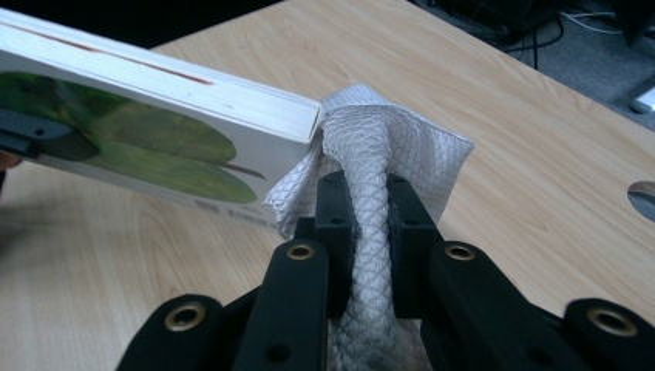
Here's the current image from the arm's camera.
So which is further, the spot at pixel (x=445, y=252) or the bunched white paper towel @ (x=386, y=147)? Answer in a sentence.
Of the spot at pixel (x=445, y=252) and the bunched white paper towel @ (x=386, y=147), the camera is farther from the bunched white paper towel @ (x=386, y=147).
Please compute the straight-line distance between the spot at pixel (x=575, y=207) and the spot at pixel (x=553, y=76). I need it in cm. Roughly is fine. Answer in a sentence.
In the real scene, the spot at pixel (x=575, y=207) and the spot at pixel (x=553, y=76) are separated by 131 cm, point to point.
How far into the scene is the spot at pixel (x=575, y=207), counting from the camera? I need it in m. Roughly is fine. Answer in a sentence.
The camera is separated from the spot at pixel (x=575, y=207) by 0.30 m.
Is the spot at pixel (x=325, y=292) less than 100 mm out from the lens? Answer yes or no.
Yes.
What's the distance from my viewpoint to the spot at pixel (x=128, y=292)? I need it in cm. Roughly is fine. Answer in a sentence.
In this image, the depth of the spot at pixel (x=128, y=292) is roughly 27 cm.
